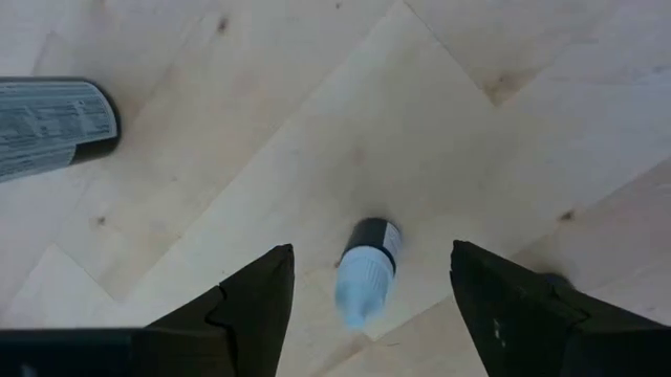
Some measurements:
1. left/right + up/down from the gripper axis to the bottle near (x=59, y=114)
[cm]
10.9 centimetres left / 4.0 centimetres up
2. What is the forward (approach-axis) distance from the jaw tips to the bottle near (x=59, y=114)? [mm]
24 millimetres
